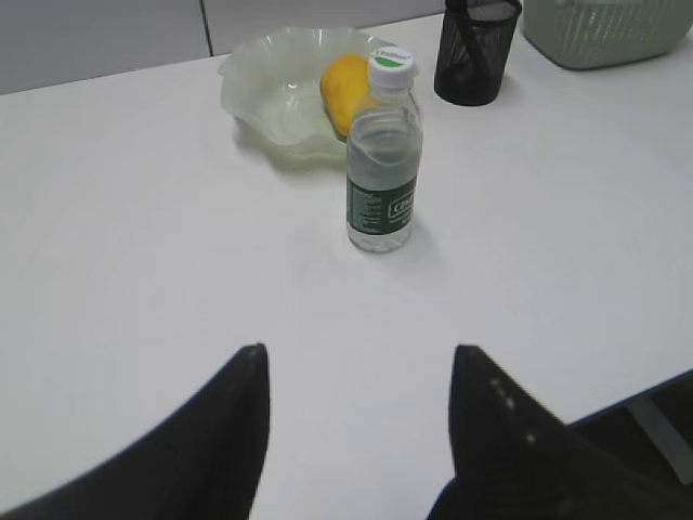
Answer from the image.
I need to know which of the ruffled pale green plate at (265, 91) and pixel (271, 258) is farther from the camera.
ruffled pale green plate at (265, 91)
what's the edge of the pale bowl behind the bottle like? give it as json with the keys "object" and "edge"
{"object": "pale bowl", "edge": "wavy"}
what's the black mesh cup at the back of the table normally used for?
holding pens and pencils
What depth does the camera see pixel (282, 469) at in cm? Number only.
33.9
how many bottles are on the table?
just one
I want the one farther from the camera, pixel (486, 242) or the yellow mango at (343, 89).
yellow mango at (343, 89)
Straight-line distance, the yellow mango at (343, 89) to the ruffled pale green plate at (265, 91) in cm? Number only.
10.5
